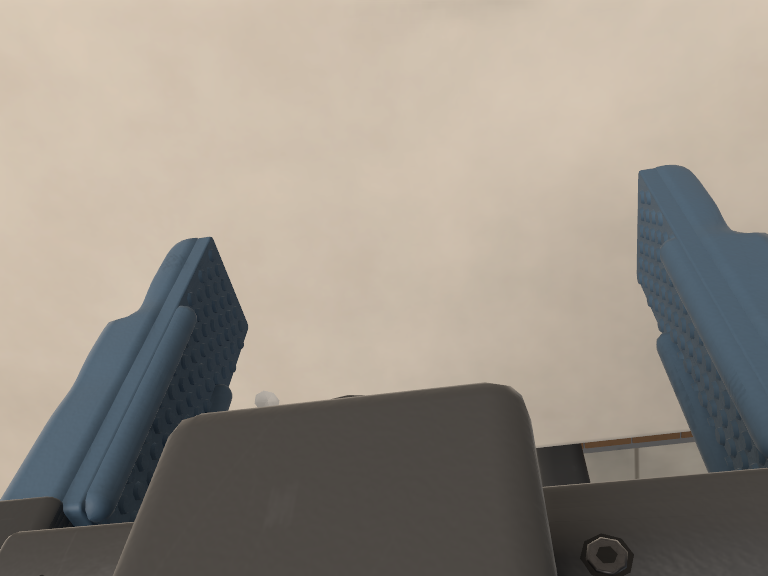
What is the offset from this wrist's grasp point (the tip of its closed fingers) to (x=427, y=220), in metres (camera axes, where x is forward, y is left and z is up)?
(0.152, -0.010, 0.023)

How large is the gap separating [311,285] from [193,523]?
287 millimetres

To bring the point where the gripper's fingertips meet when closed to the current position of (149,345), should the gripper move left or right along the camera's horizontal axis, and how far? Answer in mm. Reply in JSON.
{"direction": "left", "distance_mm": 53}

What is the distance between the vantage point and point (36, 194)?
12.31 inches

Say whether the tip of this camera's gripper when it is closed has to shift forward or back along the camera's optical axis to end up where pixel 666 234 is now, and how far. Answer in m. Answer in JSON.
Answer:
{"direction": "back", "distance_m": 0.032}

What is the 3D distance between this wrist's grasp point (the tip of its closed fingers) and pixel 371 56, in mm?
139

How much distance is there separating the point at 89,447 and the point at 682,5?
250 millimetres

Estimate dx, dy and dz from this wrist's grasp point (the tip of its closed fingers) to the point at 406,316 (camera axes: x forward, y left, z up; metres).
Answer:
(0.186, -0.002, -0.022)

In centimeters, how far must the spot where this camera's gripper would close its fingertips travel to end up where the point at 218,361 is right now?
5.3

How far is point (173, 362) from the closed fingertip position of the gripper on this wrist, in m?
0.062

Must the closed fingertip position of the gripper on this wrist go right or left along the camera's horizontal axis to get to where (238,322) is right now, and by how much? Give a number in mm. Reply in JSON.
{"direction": "left", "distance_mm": 45}

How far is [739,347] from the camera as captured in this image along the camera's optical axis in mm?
96

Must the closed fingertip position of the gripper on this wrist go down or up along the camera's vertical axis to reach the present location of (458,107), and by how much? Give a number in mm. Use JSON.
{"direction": "up", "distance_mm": 67}

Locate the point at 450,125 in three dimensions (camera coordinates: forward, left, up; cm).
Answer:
(28.3, -2.8, 6.8)

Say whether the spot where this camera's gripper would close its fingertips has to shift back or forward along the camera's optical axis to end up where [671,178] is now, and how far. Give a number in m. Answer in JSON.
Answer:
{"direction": "back", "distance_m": 0.023}

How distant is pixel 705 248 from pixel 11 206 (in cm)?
30.7

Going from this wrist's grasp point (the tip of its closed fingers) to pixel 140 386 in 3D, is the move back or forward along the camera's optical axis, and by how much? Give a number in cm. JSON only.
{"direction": "back", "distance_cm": 4.1}

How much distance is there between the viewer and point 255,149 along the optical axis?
29.4cm

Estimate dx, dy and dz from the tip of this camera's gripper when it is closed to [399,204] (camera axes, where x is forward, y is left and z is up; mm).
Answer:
(148, 3, 30)

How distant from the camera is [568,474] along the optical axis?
731 mm
